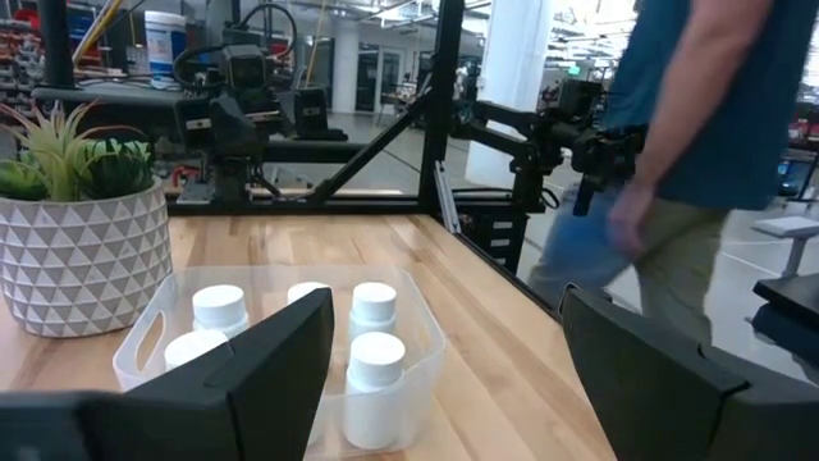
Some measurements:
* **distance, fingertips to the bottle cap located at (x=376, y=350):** 0.201 meters.
